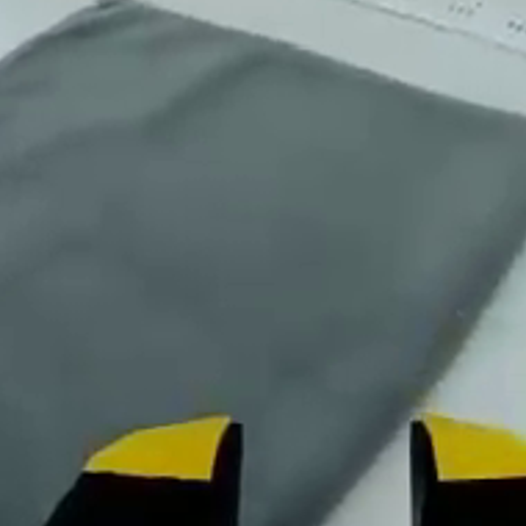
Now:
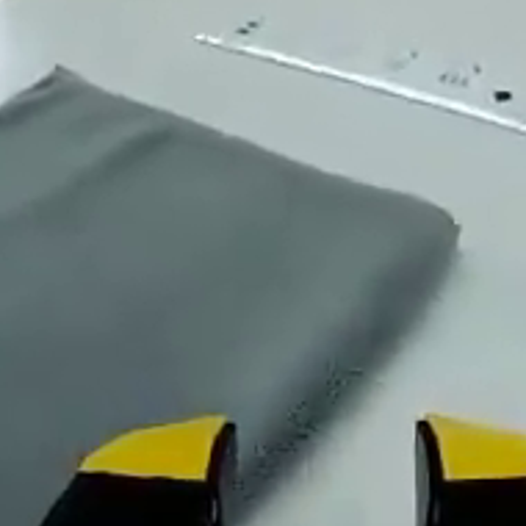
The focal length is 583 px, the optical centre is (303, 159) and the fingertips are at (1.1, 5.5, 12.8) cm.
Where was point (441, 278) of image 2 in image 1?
out of view
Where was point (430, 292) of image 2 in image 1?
out of view
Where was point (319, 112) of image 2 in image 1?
[402, 45]
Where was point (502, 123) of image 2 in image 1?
out of view
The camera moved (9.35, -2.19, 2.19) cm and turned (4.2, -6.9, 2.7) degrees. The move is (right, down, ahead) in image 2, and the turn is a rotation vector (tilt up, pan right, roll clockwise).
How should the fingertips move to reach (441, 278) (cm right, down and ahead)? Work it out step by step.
Same point in image 1: out of view, so can't triangulate
Estimated depth ≈ 22.1 cm
Right of the camera ≈ 5.4 cm
Down from the camera ≈ 4.7 cm
From the fingertips = (right, down, depth) - fingertips = (5.4, 4.7, 22.1) - (1.1, 5.5, 12.8) = (4.3, -0.8, 9.3) cm
Is that point where the fingertips would close? no
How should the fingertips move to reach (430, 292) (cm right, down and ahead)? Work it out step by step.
Same point in image 1: out of view, so can't triangulate
Estimated depth ≈ 21.7 cm
Right of the camera ≈ 4.9 cm
Down from the camera ≈ 5.1 cm
From the fingertips = (right, down, depth) - fingertips = (4.9, 5.1, 21.7) - (1.1, 5.5, 12.8) = (3.8, -0.4, 8.9) cm
Is that point where the fingertips would close? no
